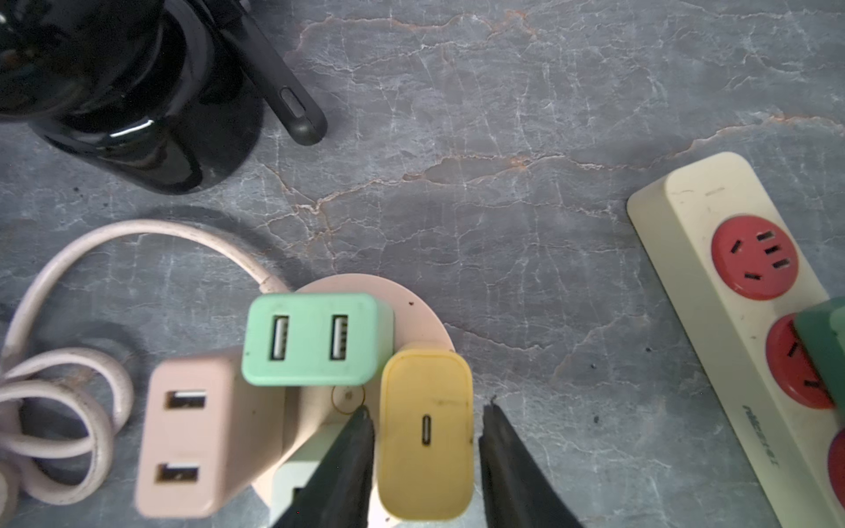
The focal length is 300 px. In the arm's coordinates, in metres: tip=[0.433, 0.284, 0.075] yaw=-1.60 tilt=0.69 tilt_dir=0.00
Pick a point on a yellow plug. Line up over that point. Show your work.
Yellow plug: at (425, 439)
Where the gripper would land: (426, 425)
Gap right in the picture ≈ 0.000 m
Gap up in the picture ≈ 0.000 m
Picture right, in the arm's axes = (cos(yaw), sin(yaw)) = (cos(-1.60), sin(-1.60)) = (-0.029, -1.000)
Picture up, in the arm's axes = (-sin(yaw), cos(yaw)) = (1.000, -0.029)
Move = gap right · picture right + gap up · picture up = 0.000 · (-0.029, -1.000) + 0.000 · (1.000, -0.029) = (0.000, 0.000) m
Target = tip + move = (0.433, 0.284) + (0.000, 0.000) = (0.433, 0.284) m
Distance to move = √(0.000² + 0.000²) = 0.000 m
Lined up to begin with (within 0.02 m)? 0.000 < 0.02, so yes
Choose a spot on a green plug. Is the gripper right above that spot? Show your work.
Green plug: at (315, 338)
Where the gripper would land: (426, 425)
Gap right in the picture ≈ -0.034 m
Gap up in the picture ≈ 0.025 m
Picture right, in the arm's axes = (cos(yaw), sin(yaw)) = (cos(-1.60), sin(-1.60)) = (-0.029, -1.000)
Picture up, in the arm's axes = (-sin(yaw), cos(yaw)) = (1.000, -0.029)
Move = gap right · picture right + gap up · picture up = -0.034 · (-0.029, -1.000) + 0.025 · (1.000, -0.029) = (0.026, 0.033) m
Target = tip + move = (0.433, 0.284) + (0.026, 0.033) = (0.459, 0.317) m
Distance to move = √(0.026² + 0.033²) = 0.042 m
Lined up (within 0.02 m)? 0.042 ≥ 0.02, so no
